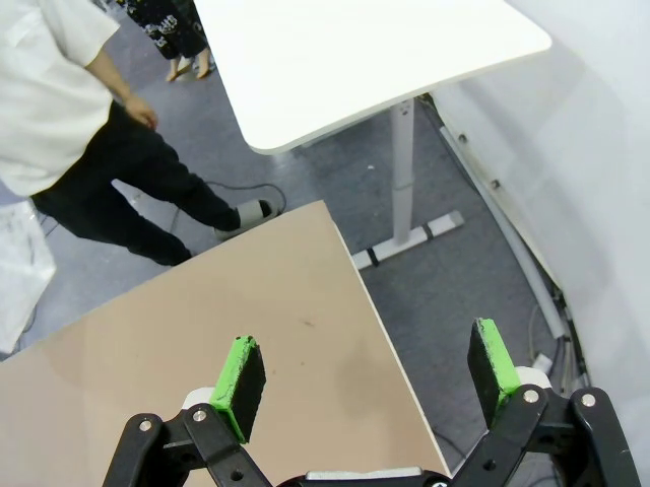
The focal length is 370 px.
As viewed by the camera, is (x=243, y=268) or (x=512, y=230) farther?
(x=512, y=230)

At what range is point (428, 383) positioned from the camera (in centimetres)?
117.6

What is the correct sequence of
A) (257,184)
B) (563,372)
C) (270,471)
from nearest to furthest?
1. (270,471)
2. (563,372)
3. (257,184)

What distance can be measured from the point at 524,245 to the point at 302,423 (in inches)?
49.38

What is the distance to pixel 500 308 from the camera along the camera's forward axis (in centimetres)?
124.4

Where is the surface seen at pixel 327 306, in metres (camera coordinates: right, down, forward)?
(0.002, 0.064, 0.413)

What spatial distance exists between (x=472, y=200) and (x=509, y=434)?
152.0cm

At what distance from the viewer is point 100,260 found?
163.2 cm

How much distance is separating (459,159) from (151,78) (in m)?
2.139

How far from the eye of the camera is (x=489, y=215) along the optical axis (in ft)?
4.623

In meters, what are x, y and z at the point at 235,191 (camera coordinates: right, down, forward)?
(-0.416, -0.274, 1.634)

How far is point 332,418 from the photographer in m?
0.355

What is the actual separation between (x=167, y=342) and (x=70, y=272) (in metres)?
1.688

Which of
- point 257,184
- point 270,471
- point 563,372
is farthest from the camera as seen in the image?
point 257,184

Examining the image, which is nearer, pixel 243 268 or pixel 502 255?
pixel 243 268

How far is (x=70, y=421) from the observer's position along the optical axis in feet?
1.236

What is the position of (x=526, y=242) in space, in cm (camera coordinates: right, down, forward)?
(78.5, -3.1, 128.0)

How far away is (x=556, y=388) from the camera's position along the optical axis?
1056 mm

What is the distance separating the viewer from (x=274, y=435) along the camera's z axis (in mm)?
353

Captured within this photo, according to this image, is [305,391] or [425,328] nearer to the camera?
[305,391]

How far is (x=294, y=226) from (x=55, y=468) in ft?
1.633

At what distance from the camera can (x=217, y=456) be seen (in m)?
0.071

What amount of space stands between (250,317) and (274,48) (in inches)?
17.75
